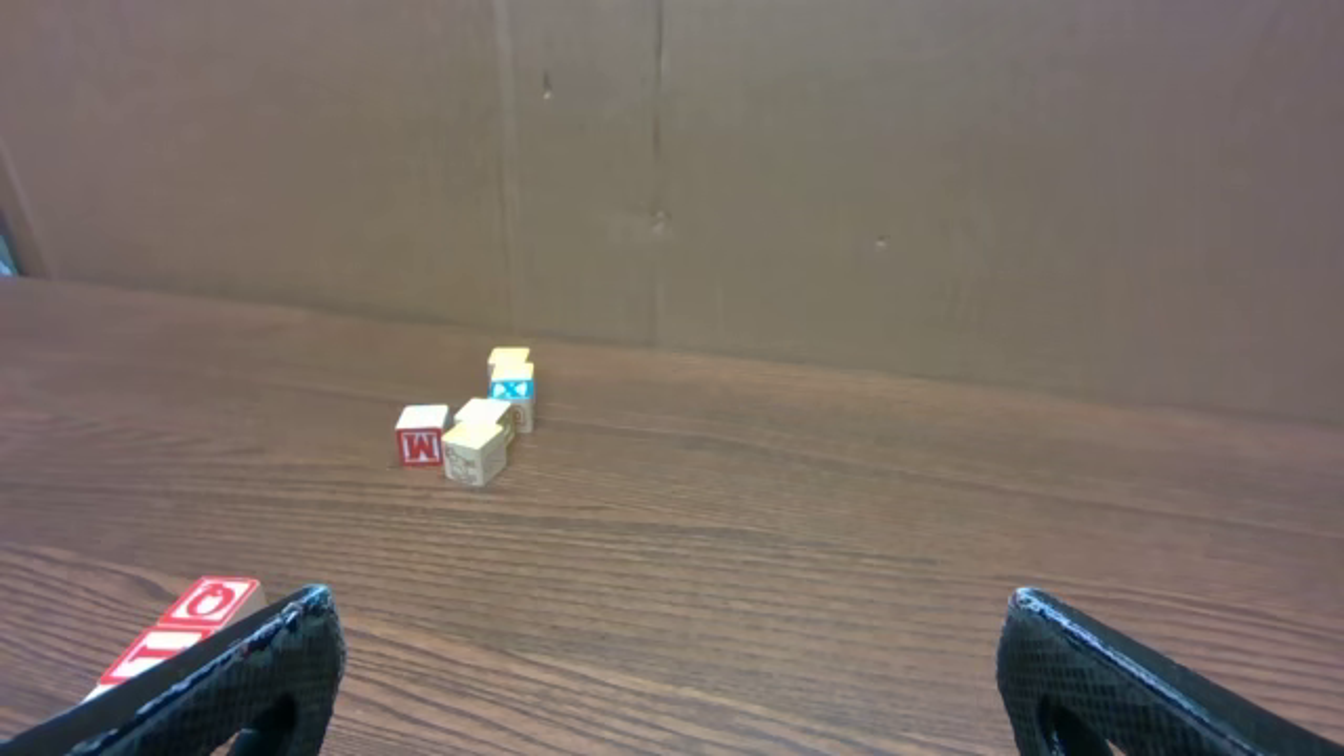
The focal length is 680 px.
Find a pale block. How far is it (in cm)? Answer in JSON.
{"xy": [473, 442], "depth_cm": 43.4}
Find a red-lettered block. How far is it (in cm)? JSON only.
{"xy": [423, 423], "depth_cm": 45.4}
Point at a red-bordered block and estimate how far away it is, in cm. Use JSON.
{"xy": [217, 597], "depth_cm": 30.7}
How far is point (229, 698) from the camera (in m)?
0.072
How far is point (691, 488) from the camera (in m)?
0.445
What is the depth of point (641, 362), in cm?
62.8
